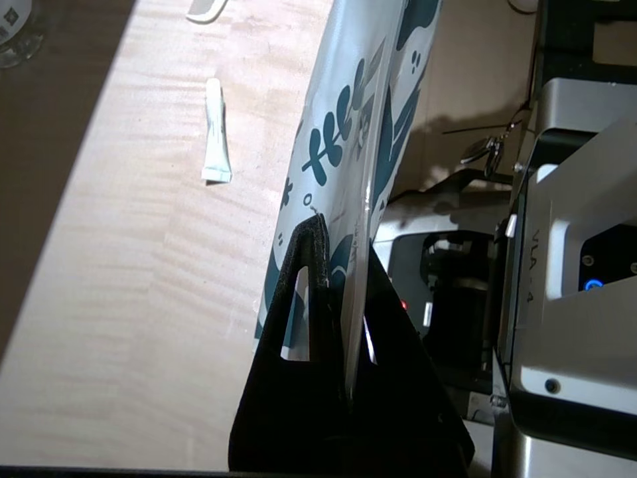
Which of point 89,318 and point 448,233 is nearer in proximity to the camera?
point 89,318

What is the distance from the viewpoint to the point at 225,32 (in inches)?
12.41

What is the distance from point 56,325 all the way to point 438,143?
1048mm

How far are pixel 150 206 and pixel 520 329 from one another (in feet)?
1.00

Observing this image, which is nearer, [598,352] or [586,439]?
[598,352]

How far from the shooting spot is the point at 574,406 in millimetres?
344

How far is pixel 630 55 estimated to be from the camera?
0.42 m

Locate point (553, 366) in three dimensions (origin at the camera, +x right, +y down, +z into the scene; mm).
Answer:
(166, 91, 315)

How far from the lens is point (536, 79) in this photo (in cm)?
42.7

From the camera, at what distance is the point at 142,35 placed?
1.032 ft

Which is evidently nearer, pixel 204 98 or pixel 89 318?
pixel 89 318

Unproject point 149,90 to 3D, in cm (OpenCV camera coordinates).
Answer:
(-12.1, -10.6, 30.3)

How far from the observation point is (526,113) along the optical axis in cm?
44.8

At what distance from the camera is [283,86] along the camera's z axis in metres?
0.30

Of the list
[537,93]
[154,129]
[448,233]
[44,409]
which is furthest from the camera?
[448,233]

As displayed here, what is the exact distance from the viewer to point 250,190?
284 mm

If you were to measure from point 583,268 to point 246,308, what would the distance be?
0.981ft

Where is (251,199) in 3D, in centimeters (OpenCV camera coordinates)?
(-4.5, -2.6, 28.2)

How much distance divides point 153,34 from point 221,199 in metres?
0.14

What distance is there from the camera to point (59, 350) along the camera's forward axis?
0.842 feet

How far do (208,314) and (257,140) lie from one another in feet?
0.40

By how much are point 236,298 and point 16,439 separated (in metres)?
0.16

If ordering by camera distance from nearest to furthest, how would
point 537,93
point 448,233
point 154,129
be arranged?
point 154,129 < point 537,93 < point 448,233
